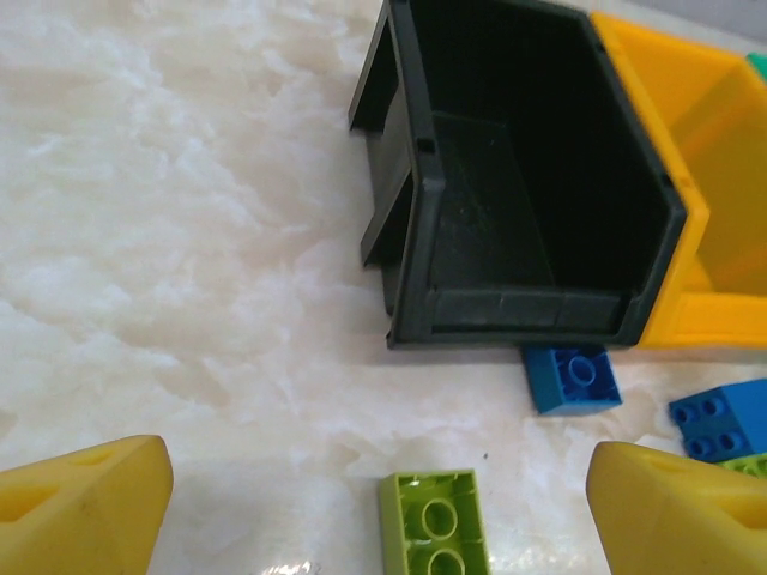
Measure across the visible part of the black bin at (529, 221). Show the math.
True size ≈ 13.5 cm
Edge pixels: (372, 173), (666, 172)
Apparent size = √((666 − 372)² + (173 − 172)²) = 294 px
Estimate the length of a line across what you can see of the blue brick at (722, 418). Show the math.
True size ≈ 3.1 cm
Edge pixels: (716, 388), (731, 457)
Apparent size = √((731 − 716)² + (457 − 388)²) = 71 px
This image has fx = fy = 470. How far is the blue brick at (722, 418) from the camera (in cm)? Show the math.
Depth = focal length × true size / apparent size = 470 × 3.1 / 71 = 20.5 cm
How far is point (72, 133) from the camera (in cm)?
22.0
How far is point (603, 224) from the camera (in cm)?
23.1
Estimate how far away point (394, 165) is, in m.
0.207
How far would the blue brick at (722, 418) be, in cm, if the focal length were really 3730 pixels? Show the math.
Depth = focal length × true size / apparent size = 3730 × 3.1 / 71 = 162.9 cm
